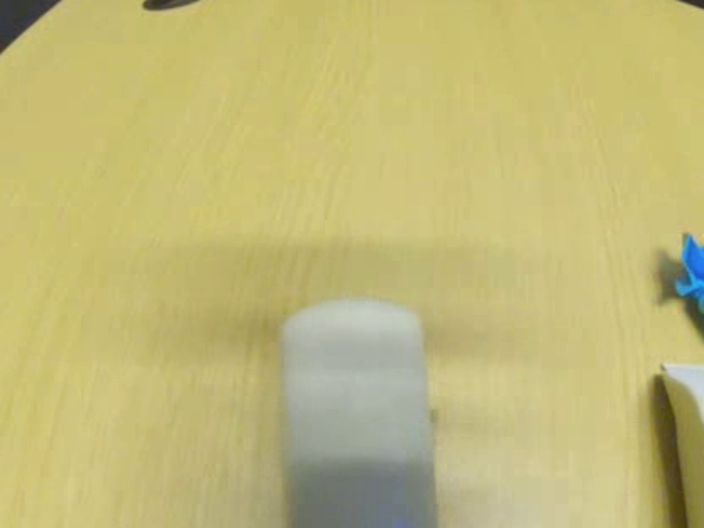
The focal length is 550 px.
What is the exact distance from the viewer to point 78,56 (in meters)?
0.345

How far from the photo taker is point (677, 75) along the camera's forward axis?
32.2cm

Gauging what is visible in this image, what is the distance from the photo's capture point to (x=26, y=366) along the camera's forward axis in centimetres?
19.7

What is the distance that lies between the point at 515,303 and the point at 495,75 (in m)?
0.178

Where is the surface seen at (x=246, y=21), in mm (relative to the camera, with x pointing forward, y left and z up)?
(351, 73, 205)

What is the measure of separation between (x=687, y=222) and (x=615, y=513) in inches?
6.73

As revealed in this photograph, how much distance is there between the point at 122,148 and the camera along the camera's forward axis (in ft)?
0.893

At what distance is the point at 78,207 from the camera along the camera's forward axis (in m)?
0.248

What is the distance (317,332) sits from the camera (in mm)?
145

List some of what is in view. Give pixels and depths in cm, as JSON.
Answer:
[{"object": "wooden desktop", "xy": [80, 313], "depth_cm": 21.1}, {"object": "grey small broom", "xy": [361, 451], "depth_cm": 12.7}]

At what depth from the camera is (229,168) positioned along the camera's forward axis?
0.258 m

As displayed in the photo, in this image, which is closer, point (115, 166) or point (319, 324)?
point (319, 324)

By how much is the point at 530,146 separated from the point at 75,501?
278 mm

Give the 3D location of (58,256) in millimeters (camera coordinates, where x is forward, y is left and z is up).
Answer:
(230, 139, 11)

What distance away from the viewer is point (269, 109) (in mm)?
284

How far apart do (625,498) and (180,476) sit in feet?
0.546

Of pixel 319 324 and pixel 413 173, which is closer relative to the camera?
pixel 319 324

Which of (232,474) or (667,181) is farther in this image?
(667,181)
